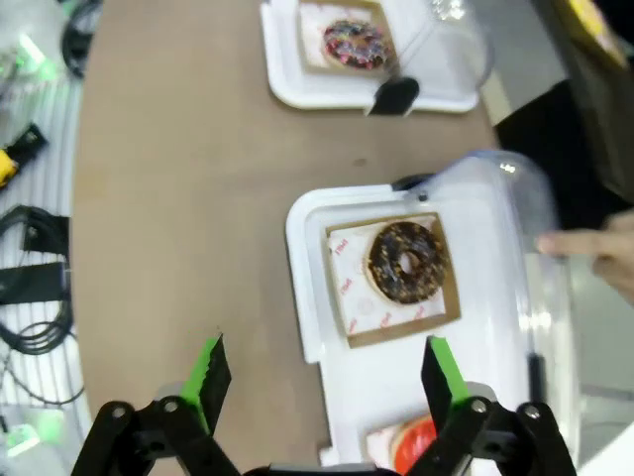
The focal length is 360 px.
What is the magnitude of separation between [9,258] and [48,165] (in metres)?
0.171

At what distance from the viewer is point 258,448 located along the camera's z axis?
35.0cm

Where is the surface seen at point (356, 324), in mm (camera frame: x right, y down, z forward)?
(43, 86, 389)

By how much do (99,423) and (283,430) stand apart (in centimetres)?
32.2

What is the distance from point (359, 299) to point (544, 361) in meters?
0.217

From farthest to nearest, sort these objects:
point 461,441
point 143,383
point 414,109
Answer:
point 414,109 → point 143,383 → point 461,441

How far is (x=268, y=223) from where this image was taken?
39.4 cm

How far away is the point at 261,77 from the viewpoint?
0.424m

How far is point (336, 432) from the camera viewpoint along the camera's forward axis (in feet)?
1.183

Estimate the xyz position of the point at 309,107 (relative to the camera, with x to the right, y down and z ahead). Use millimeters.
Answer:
(-10, -175, 430)

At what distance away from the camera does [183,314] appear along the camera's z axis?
1.174ft

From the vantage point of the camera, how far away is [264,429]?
0.355 metres

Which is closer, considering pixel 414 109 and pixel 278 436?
pixel 278 436

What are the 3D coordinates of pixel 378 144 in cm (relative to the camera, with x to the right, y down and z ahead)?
(7.9, -13.1, 44.2)

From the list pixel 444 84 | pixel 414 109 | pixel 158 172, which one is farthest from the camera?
pixel 414 109

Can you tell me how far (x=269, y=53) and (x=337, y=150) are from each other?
0.503ft

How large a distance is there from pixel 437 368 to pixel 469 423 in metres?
0.032

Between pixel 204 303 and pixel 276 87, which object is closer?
pixel 204 303

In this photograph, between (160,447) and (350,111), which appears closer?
(160,447)

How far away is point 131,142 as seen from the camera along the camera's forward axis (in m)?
0.375

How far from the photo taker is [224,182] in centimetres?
39.1

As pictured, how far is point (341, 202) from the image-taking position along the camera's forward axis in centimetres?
39.0

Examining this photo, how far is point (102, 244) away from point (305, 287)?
0.760 ft
